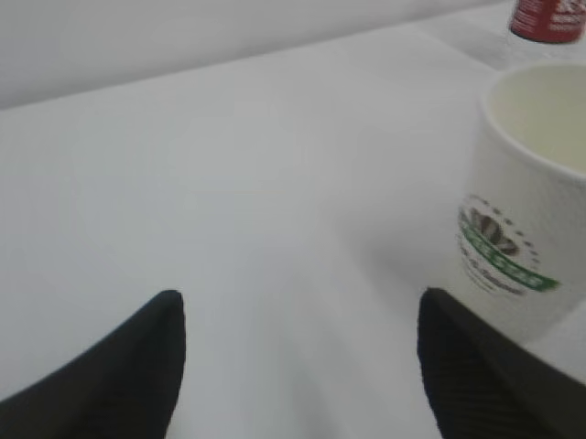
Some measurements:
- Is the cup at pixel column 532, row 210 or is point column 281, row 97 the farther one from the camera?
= point column 281, row 97
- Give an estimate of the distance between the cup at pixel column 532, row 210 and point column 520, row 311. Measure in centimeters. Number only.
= 6.5
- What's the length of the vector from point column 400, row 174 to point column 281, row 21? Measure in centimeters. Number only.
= 24.9
